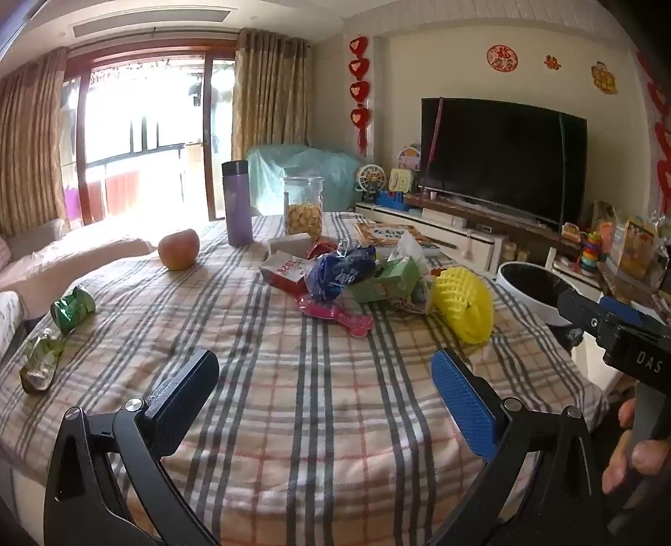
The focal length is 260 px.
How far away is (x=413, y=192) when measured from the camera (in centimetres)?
181.7

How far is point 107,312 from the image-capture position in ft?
0.990

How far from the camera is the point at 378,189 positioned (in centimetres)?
202.4

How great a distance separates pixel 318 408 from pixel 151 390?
168 mm

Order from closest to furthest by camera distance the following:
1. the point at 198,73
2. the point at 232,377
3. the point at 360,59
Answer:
1. the point at 232,377
2. the point at 360,59
3. the point at 198,73

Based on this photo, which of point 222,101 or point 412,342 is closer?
point 412,342

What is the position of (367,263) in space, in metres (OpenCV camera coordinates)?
(0.059, -0.017, 0.346)

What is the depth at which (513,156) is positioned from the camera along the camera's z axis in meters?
1.143

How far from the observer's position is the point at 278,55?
2.009m

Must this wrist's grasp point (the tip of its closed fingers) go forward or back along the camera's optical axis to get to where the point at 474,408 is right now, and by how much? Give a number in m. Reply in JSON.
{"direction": "back", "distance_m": 0.064}

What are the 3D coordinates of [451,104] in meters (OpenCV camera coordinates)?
(0.877, -1.178, 1.329)

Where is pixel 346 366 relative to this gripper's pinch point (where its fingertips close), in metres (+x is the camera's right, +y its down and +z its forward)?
(0.024, 0.057, 0.125)

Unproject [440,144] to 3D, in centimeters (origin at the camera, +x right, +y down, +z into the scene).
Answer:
(82.4, -92.4, 152.0)

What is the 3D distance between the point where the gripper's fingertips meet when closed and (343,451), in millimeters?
106

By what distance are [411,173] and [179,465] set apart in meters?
2.049

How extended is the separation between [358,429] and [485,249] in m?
1.514

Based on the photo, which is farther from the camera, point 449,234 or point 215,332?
point 449,234

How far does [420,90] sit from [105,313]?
2348 millimetres

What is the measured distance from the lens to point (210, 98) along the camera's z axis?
1.989m

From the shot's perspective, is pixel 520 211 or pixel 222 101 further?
pixel 222 101

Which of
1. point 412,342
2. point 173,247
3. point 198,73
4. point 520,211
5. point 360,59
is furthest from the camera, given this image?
point 198,73

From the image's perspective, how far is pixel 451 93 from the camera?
1432mm

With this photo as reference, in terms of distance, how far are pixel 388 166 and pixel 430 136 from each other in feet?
2.038

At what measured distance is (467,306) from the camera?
0.245 meters

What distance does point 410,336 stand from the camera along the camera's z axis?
0.294 meters

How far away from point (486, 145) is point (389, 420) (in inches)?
68.98

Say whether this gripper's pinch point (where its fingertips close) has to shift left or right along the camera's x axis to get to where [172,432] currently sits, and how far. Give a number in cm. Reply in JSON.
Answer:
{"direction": "left", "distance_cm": 4.8}
